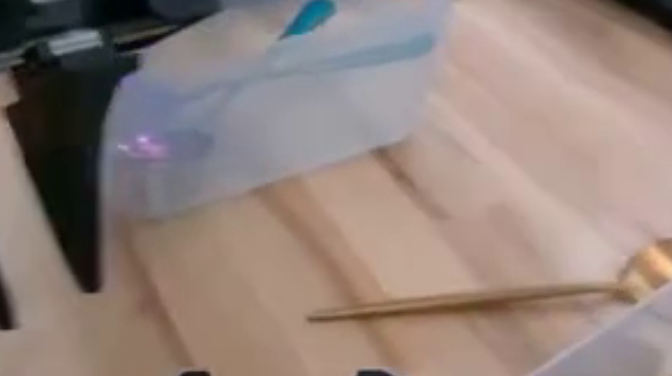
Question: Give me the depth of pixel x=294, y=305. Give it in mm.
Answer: 322 millimetres

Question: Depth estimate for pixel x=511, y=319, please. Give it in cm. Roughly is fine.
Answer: 33 centimetres

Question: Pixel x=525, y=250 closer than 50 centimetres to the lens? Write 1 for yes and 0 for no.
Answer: 1

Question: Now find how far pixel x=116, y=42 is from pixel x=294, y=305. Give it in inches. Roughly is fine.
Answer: 5 inches

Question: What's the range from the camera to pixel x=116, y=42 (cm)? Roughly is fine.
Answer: 26 centimetres

